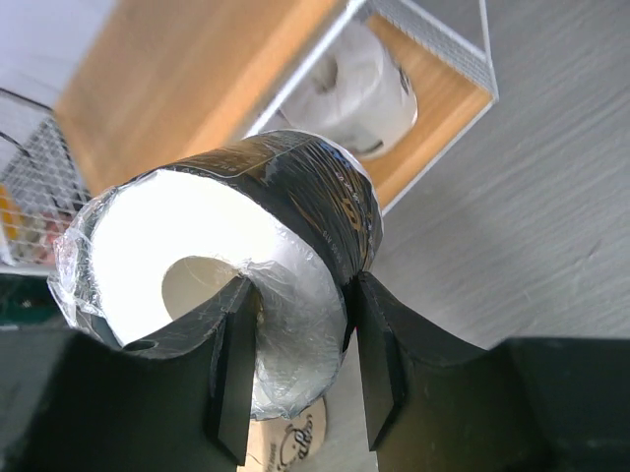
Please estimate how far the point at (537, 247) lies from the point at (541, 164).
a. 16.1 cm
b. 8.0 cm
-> b
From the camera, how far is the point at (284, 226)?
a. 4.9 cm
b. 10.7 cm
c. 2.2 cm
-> b
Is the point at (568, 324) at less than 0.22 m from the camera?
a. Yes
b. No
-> b
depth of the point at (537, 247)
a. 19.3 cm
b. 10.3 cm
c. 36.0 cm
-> c
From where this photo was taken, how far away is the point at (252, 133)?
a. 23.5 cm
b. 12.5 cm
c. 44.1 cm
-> a
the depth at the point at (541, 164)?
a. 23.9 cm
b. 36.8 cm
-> b
